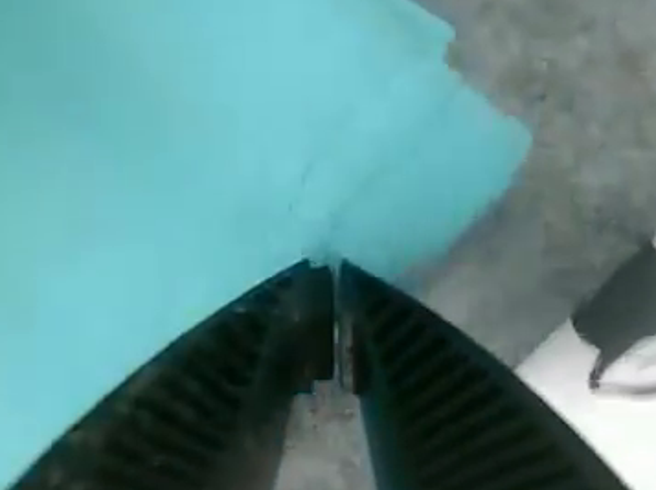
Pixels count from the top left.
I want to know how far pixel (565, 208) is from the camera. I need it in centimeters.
approx. 14.9 centimeters

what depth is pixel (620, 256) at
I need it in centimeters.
approx. 15.3 centimeters

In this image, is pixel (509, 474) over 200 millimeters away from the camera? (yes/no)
no

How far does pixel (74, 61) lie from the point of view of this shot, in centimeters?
approx. 14.2 centimeters

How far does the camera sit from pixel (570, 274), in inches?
approx. 6.2 inches

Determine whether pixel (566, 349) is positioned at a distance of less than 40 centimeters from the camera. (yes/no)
yes

